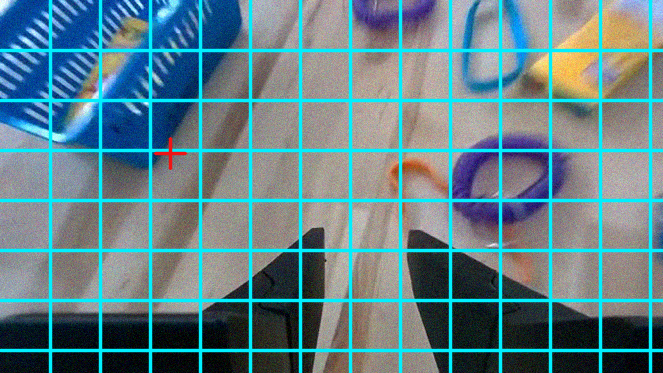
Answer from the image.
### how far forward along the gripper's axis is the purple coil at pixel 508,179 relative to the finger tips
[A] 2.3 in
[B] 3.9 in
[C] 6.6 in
A

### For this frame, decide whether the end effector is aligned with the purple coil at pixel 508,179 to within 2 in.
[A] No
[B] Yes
A

